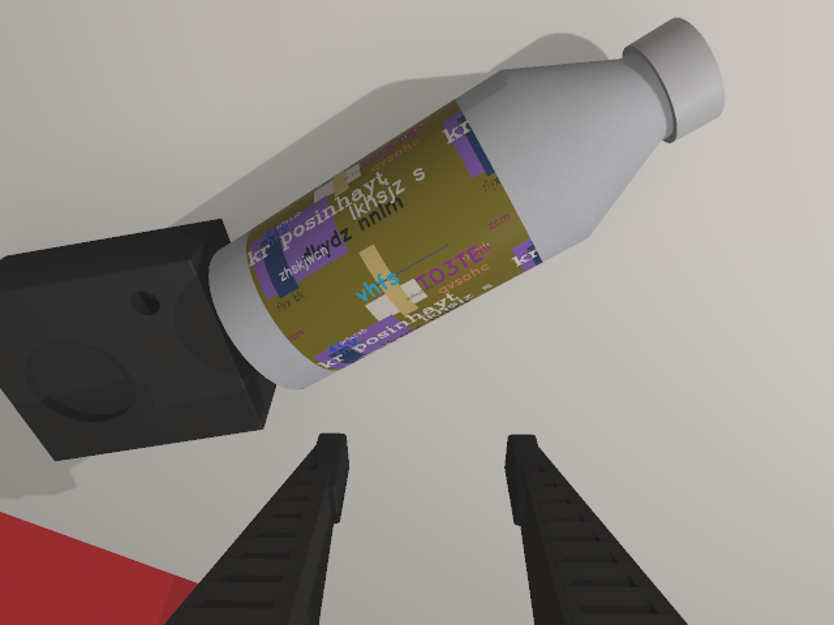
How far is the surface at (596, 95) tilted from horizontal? 47 degrees.
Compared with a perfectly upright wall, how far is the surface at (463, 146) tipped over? 42 degrees.
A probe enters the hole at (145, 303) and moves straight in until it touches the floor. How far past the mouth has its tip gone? 0.4 in.
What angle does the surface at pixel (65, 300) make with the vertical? 90 degrees.
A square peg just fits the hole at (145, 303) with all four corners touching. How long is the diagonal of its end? 0.4 in.
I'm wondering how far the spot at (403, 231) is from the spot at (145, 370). 4.3 in.
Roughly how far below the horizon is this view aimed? 59 degrees.
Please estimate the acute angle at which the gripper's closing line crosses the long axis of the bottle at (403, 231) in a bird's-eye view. 31 degrees.
